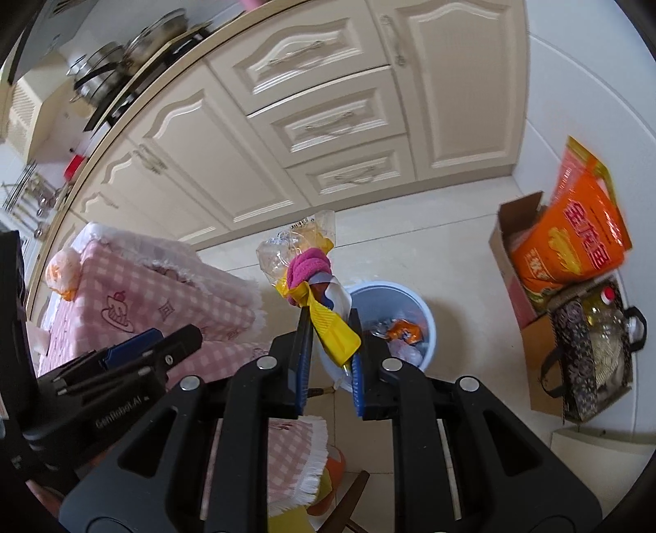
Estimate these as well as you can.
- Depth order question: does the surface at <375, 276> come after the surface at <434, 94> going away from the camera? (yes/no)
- yes
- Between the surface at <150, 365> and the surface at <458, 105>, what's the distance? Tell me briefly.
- Best guess: 80.2 centimeters.
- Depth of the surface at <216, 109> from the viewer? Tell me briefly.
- Roughly 56.7 centimeters.
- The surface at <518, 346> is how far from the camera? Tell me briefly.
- The camera is 55.2 centimeters from the surface at <518, 346>.
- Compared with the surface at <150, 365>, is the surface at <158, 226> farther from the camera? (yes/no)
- yes
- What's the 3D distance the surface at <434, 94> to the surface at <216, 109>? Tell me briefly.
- The distance is about 59.4 centimeters.
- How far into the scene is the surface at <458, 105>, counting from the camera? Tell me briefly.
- 55.9 centimeters from the camera.
